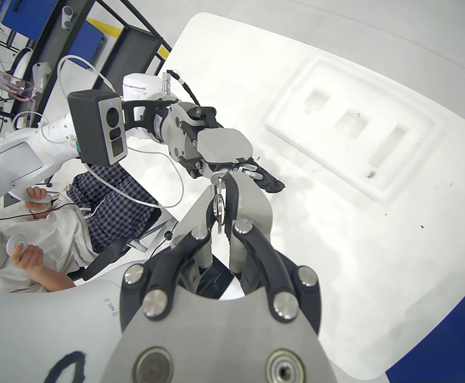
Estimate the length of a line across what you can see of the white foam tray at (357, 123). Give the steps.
Actual size ≈ 22.9 cm
Edges: (326, 168), (386, 79)
Size in the image = √((386 - 326)² + (168 - 79)²) = 107 px
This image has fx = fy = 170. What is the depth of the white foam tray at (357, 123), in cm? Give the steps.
Distance from the camera = focal length · actual size / size in the image = 170 · 22.9 / 107 = 36.4 cm
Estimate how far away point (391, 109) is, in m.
0.334
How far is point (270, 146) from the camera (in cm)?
45.3
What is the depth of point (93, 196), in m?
0.731
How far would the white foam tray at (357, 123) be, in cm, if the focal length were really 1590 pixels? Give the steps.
Distance from the camera = focal length · actual size / size in the image = 1590 · 22.9 / 107 = 340.3 cm
